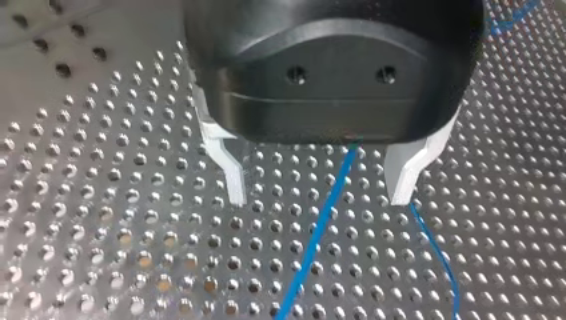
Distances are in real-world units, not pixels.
Prompt: Pixel [433, 168] from pixel [482, 272], distance? Round it.
Response: The straight-line distance between pixel [433, 168] and pixel [482, 272] is 9 cm.

Prompt: distance from camera to pixel [371, 279]? Round it.
Response: The distance between the lens and pixel [371, 279] is 28 cm.

Prompt: depth of pixel [482, 272]
Round it.
Response: Measured from the camera, pixel [482, 272] is 31 cm away.

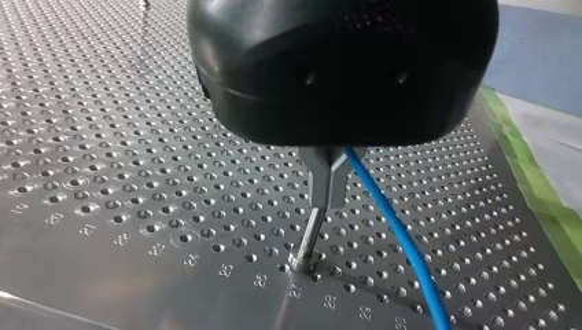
Prompt: Pixel [7, 132] from pixel [41, 41], distance? Round it.
Response: The straight-line distance between pixel [7, 132] and pixel [41, 41] is 20 cm.

Prompt: distance from camera to pixel [11, 37]? Round it.
Response: The distance between the lens and pixel [11, 37] is 44 cm.

Prompt: depth of pixel [184, 217]
Round it.
Response: Measured from the camera, pixel [184, 217] is 26 cm away.

